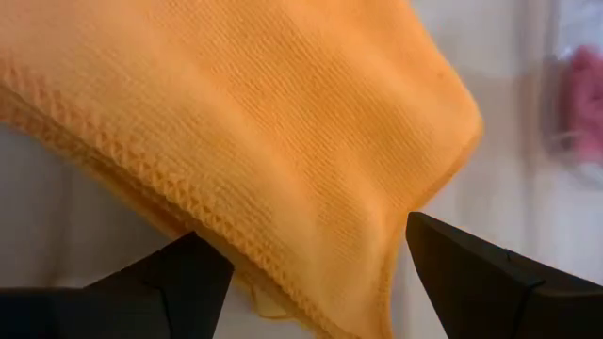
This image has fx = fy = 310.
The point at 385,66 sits 13 cm from the camera.
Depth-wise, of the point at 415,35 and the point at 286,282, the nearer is the point at 286,282.
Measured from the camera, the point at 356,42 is 12 cm away.
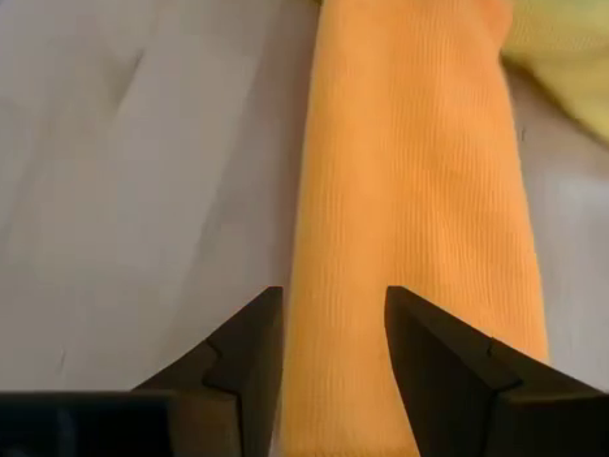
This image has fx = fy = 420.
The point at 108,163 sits 16 cm from the camera.
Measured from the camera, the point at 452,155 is 17 cm away.
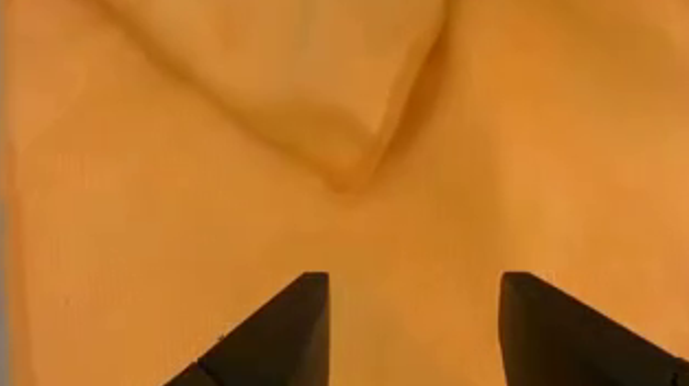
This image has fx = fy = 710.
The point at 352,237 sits 22 cm from the camera.
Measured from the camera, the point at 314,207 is 22 cm away.
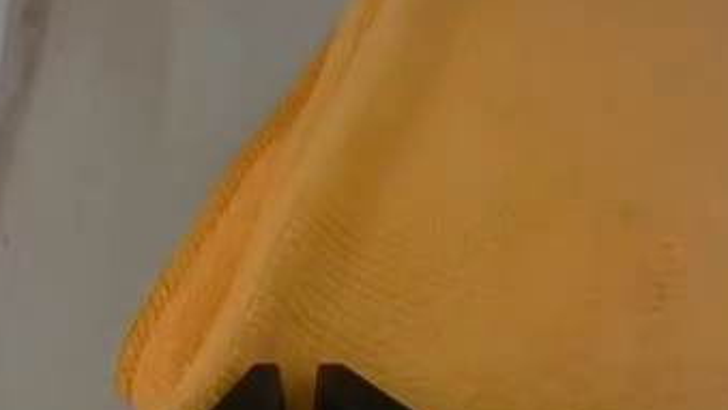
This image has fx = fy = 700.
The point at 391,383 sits 12 cm from the camera.
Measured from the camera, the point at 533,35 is 17 cm away.
